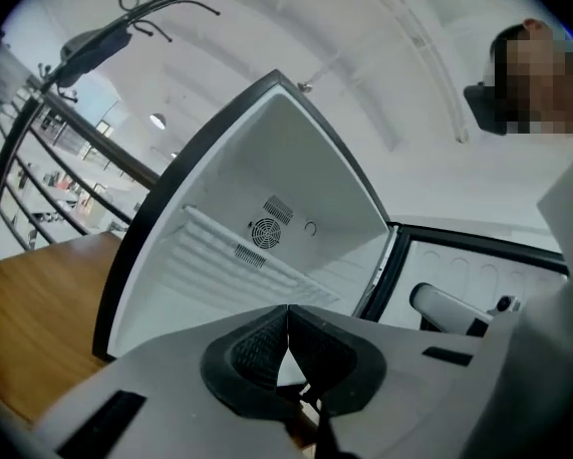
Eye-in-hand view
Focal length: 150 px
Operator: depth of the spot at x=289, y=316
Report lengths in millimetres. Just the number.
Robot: 94
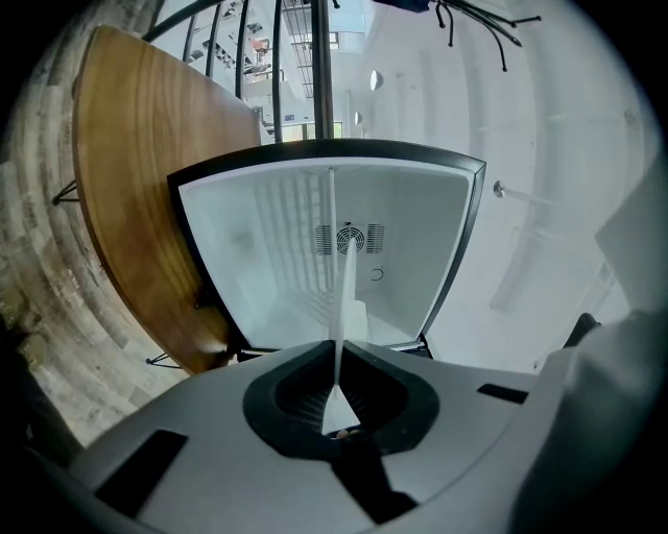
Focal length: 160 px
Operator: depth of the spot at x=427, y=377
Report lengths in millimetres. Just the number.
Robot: 51
